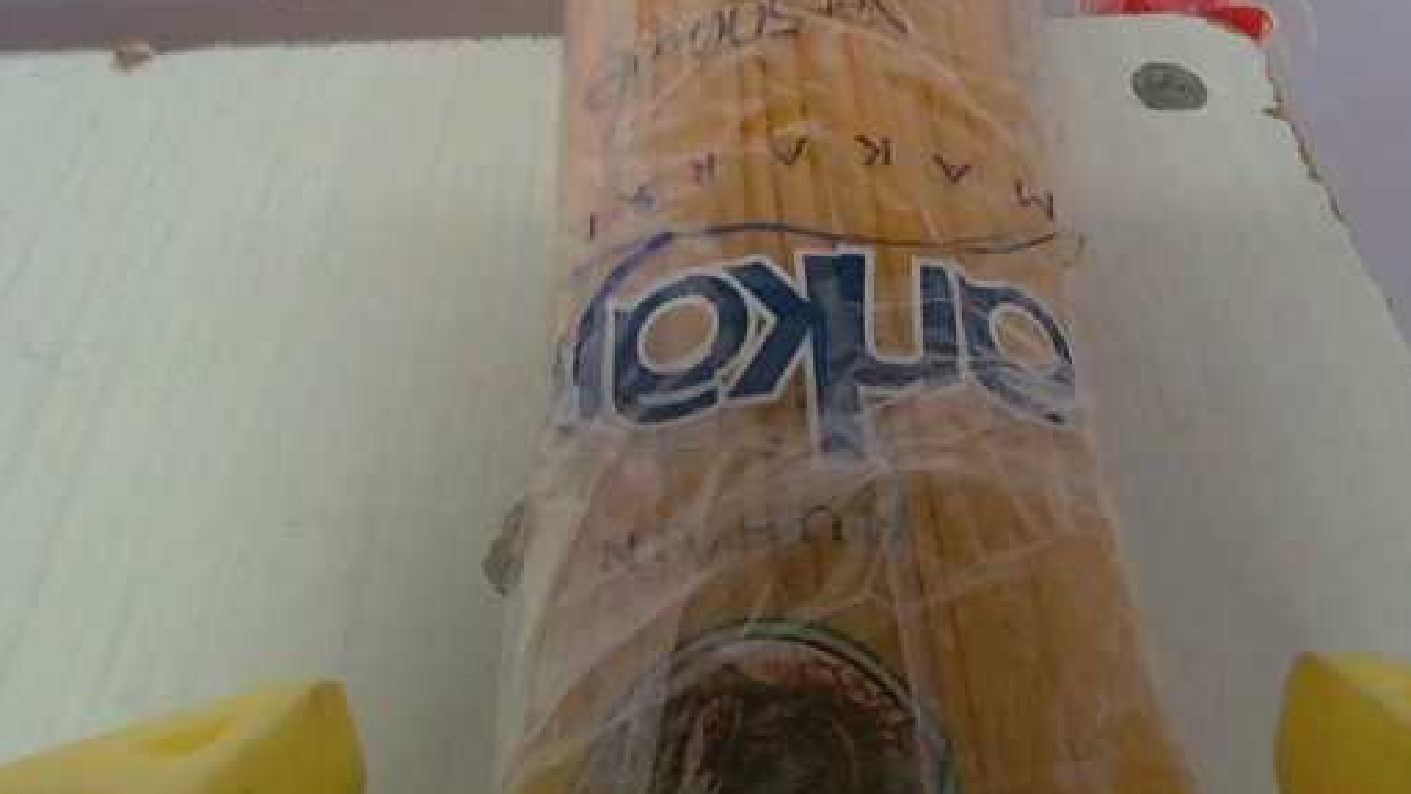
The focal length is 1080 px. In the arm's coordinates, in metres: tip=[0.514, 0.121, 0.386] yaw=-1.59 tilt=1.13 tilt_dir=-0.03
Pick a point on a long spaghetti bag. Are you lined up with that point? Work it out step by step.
Long spaghetti bag: pixel (806, 412)
Where the gripper would land if lowered vertically: (816, 720)
Gap right in the picture ≈ 0.000 m
Gap up in the picture ≈ 0.024 m
Picture right, in the arm's axes = (cos(yaw), sin(yaw)) = (cos(-1.59), sin(-1.59)) = (-0.019, -1.000)
Picture up, in the arm's axes = (-sin(yaw), cos(yaw)) = (1.000, -0.019)
Move = gap right × picture right + gap up × picture up = 0.000 × (-0.019, -1.000) + 0.024 × (1.000, -0.019) = (0.024, 0.000) m
New position = tip + move = (0.514, 0.121) + (0.024, 0.000) = (0.538, 0.121) m
Length of the move = √(0.024² + 0.000²) = 0.024 m
Lined up (within 0.02 m)? 0.024 ≥ 0.02, so no
